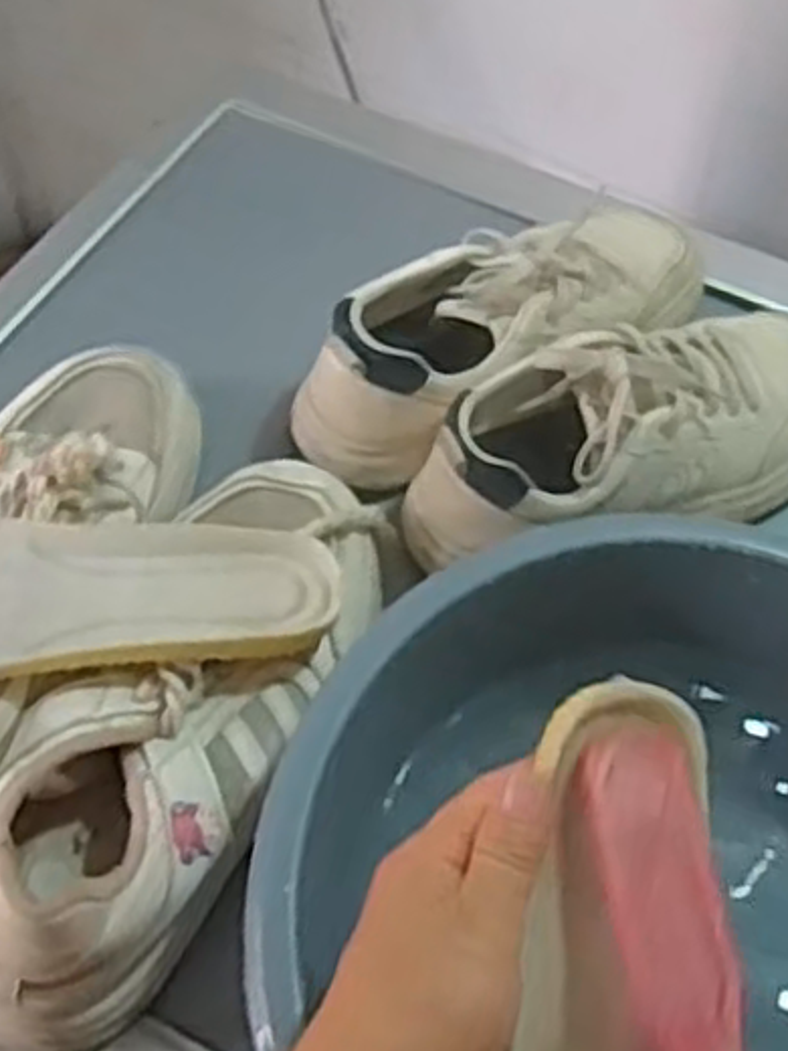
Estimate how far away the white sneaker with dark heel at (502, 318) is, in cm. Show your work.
Edge pixels: (291, 448), (670, 223)
Physical size ≈ 23.1 cm
Size in pixels = √((670 − 291)² + (448 − 223)²) = 441 px
Focal length ≈ 1290 px
Distance = focal length × physical size ÷ size in pixels = 1290 × 23.1 ÷ 441 = 67.6 cm
